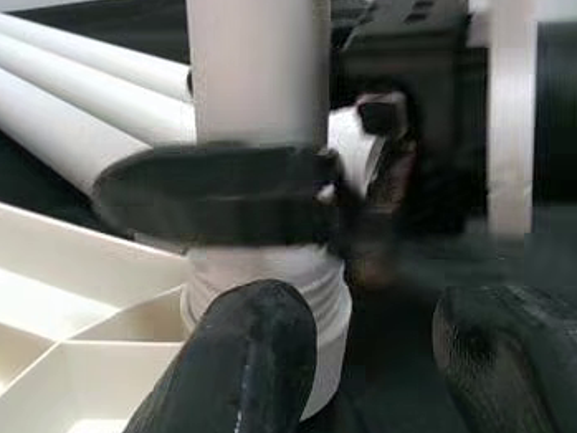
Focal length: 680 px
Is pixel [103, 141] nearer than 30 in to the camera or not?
yes
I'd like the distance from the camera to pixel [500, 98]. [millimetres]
Pixel [500, 98] sits about 143 mm away.
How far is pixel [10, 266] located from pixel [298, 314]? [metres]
The distance is about 0.195 m.
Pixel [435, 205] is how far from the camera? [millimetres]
It's roughly 166 mm from the lens.
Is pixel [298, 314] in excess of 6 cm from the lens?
yes
